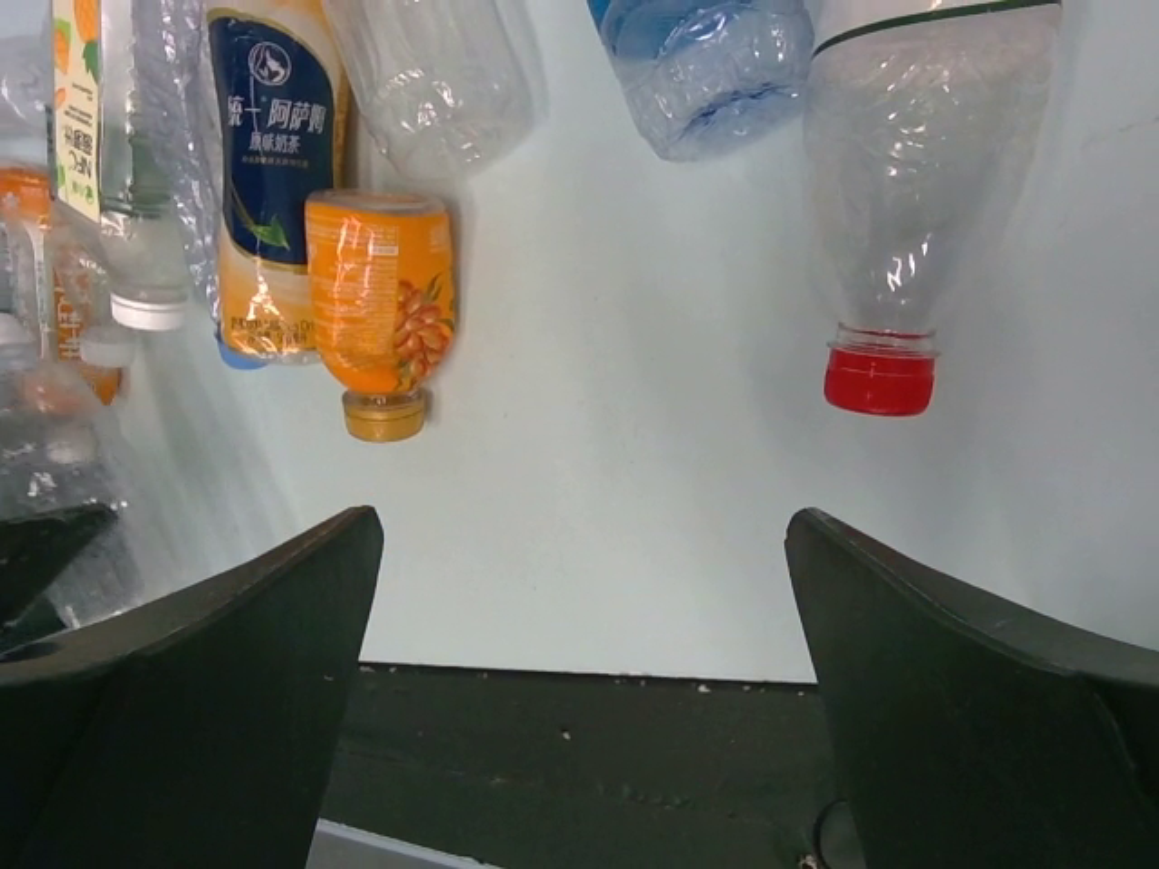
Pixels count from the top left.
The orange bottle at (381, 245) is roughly 6.3 cm across.
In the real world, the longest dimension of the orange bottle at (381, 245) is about 11.7 cm.
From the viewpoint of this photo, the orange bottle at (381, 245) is 30.5 cm away.
